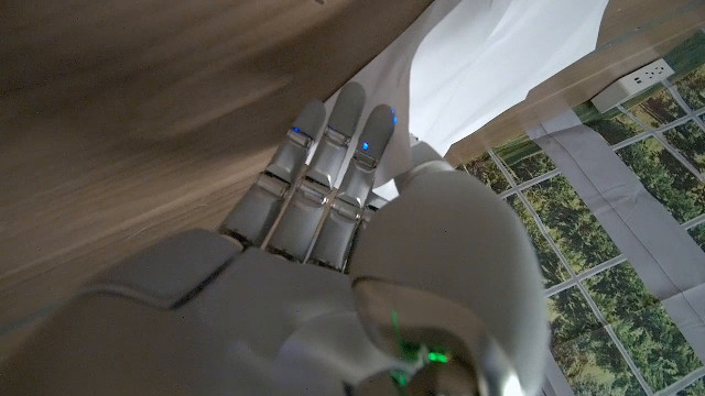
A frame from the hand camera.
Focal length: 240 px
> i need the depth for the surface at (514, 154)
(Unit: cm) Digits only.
59.1
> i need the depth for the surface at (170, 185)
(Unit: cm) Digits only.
18.7
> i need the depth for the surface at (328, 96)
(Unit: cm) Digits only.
18.1
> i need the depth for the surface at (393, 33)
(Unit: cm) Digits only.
15.7
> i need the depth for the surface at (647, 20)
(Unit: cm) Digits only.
33.6
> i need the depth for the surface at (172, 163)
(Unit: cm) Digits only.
16.8
